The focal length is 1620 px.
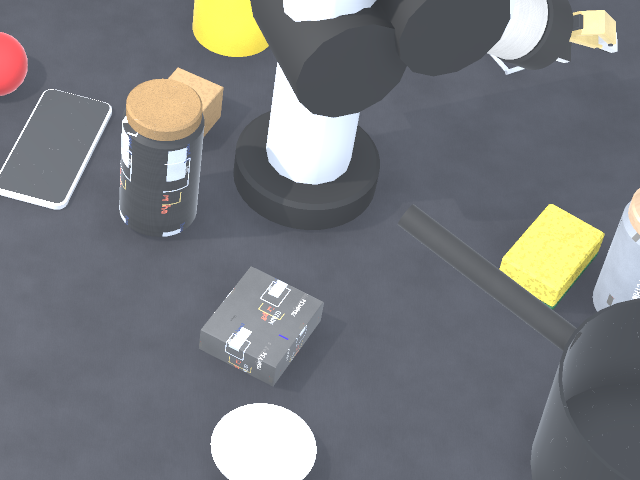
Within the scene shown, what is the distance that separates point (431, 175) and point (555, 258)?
16.2 centimetres

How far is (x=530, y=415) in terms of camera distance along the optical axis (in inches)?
54.28

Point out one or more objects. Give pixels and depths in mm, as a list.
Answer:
- jar [161,157]: 1380 mm
- box [261,326]: 1374 mm

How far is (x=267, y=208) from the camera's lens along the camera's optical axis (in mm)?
1478

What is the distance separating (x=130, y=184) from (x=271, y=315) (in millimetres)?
172

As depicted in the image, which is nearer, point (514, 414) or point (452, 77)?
point (514, 414)

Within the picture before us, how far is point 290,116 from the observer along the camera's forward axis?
1428 millimetres

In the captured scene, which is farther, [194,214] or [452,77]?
[452,77]

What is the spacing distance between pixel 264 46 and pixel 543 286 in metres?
0.402

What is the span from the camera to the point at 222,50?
1.630 metres

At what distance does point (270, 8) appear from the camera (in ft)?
4.516

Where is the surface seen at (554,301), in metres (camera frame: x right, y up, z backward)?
(0.209, -0.055, -1.448)

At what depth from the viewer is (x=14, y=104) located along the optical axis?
1.553 metres

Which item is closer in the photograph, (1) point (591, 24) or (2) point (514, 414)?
(2) point (514, 414)

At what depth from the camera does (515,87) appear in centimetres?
165.4

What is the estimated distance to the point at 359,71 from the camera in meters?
1.363

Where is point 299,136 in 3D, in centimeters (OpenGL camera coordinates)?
(-1.8, 9.2, -143.9)

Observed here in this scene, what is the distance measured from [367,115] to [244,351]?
346 millimetres
